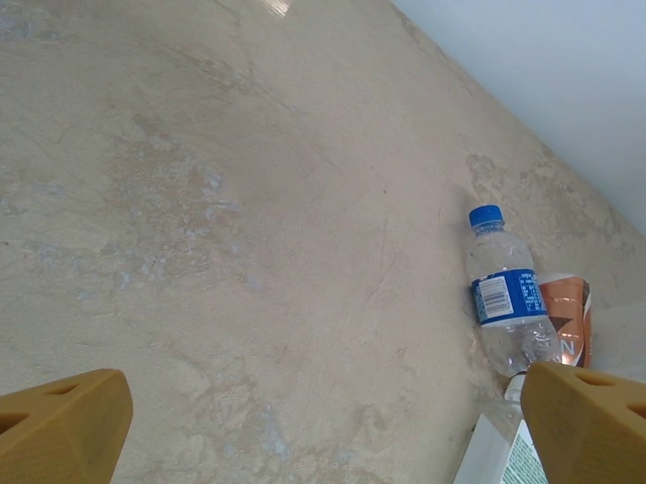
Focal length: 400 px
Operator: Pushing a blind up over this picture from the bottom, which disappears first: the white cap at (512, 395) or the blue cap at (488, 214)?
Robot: the white cap
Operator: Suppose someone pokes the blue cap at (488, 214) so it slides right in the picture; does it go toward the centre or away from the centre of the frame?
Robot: away from the centre
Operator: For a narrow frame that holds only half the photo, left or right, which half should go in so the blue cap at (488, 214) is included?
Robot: right
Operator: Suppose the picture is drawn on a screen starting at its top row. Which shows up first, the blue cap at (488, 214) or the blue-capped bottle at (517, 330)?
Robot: the blue cap
